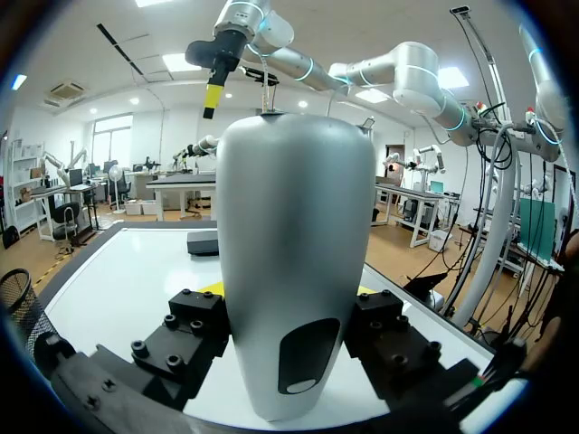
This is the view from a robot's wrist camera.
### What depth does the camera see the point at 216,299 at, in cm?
roughly 7.7 cm

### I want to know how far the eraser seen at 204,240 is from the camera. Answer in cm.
roughly 33.2 cm

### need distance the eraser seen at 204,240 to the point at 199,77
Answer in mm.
roughly 3782 mm

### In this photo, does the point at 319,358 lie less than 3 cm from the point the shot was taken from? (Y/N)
N

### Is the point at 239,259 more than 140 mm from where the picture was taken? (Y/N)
N

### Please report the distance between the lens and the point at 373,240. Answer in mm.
roughly 2548 mm

